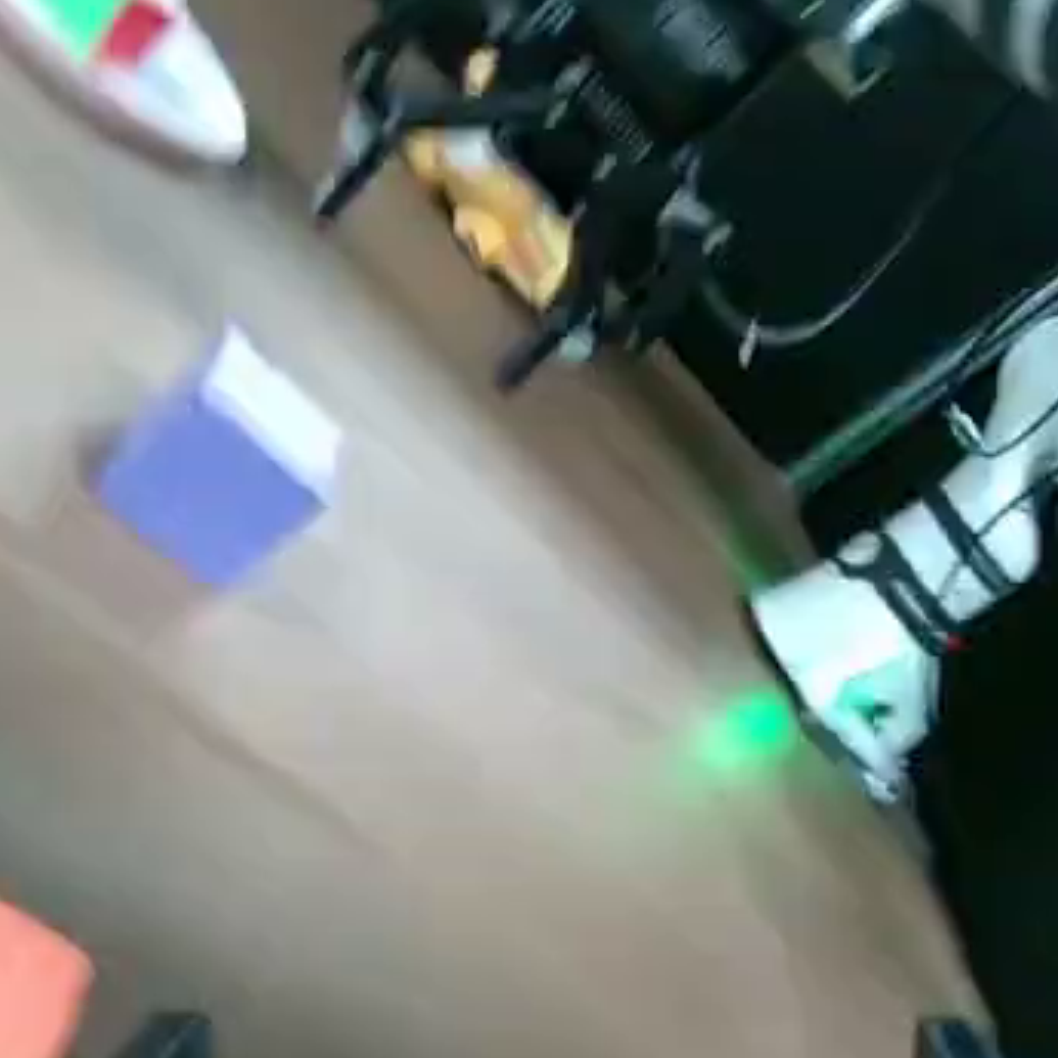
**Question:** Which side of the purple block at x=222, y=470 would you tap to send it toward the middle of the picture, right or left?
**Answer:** Left.

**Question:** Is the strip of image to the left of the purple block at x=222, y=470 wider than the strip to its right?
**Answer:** No.

